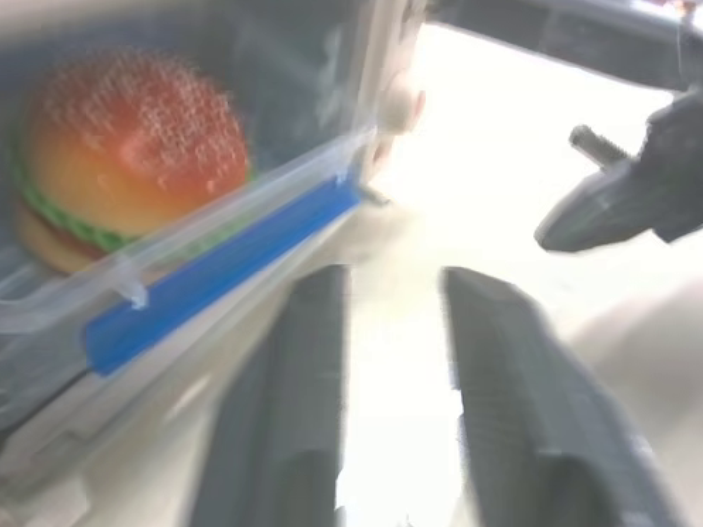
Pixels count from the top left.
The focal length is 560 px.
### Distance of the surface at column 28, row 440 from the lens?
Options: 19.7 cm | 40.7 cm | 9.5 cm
19.7 cm

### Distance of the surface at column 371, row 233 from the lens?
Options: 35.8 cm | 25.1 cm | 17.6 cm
35.8 cm

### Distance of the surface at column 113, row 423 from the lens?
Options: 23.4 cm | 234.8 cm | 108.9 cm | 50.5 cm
23.4 cm

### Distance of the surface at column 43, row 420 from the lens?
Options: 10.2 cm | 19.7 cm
19.7 cm

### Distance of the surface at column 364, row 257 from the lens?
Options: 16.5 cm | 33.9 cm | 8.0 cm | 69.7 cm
33.9 cm

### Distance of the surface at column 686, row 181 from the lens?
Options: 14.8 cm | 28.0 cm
28.0 cm

